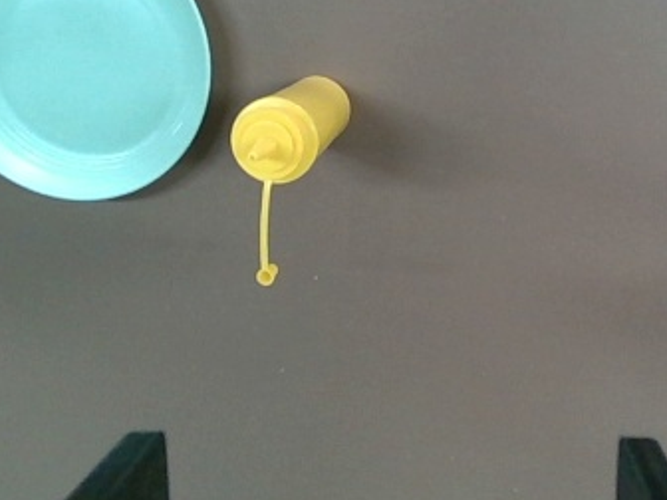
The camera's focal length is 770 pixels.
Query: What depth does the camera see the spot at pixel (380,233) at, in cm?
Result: 57.6
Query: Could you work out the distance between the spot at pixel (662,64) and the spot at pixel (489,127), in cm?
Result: 12.9
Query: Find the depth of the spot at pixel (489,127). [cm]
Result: 53.5
